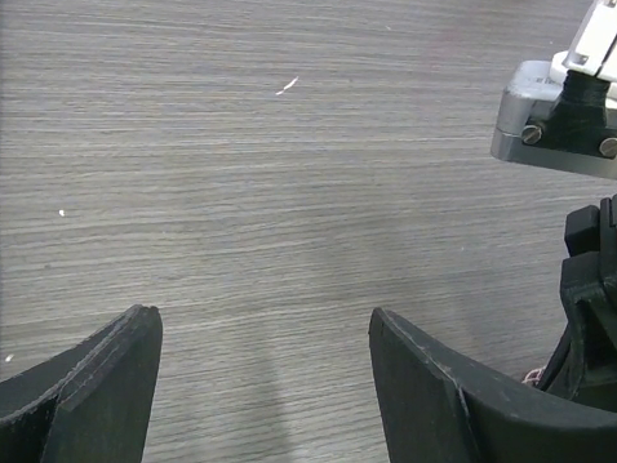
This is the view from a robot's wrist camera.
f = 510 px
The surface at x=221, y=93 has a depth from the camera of 30.4 cm.
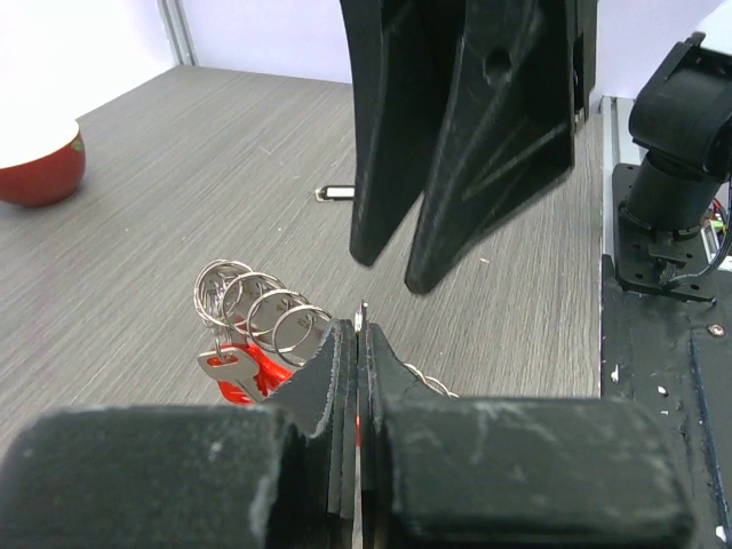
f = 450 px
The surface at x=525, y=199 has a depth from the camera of 17.4 cm.
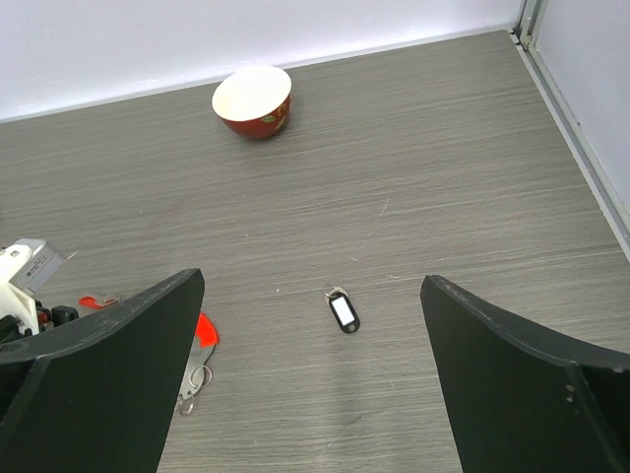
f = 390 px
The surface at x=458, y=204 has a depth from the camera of 46.2 cm.
